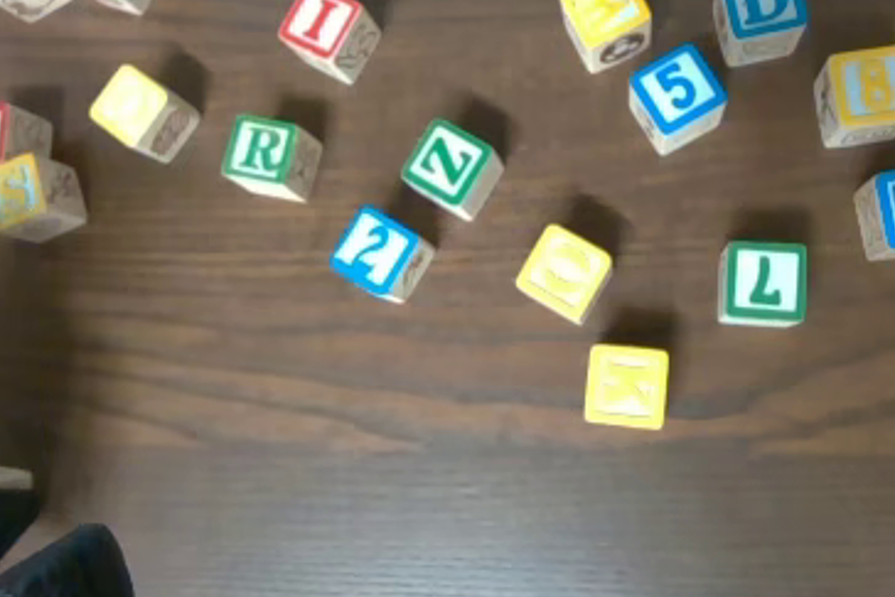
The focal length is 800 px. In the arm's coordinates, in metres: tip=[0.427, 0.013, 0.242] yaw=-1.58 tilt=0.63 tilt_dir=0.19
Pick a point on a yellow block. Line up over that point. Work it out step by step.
Yellow block: pixel (628, 372)
Where the gripper would land: (590, 463)
Offset right in the image: about 0.016 m
Offset up in the image: about 0.036 m
Image right, in the arm's axes = (cos(yaw), sin(yaw)) = (cos(-1.58), sin(-1.58)) = (-0.009, -1.000)
Image up, in the arm's axes = (-sin(yaw), cos(yaw)) = (1.000, -0.009)
Move = offset right * image right + offset up * image up = 0.016 * (-0.009, -1.000) + 0.036 * (1.000, -0.009) = (0.036, -0.016) m
New position = tip + move = (0.427, 0.013) + (0.036, -0.016) = (0.463, -0.003) m
Distance to move = sqrt(0.036^2 + (-0.016)^2) = 0.039 m
Lined up to begin with (within 0.02 m)? 0.039 >= 0.02, so no
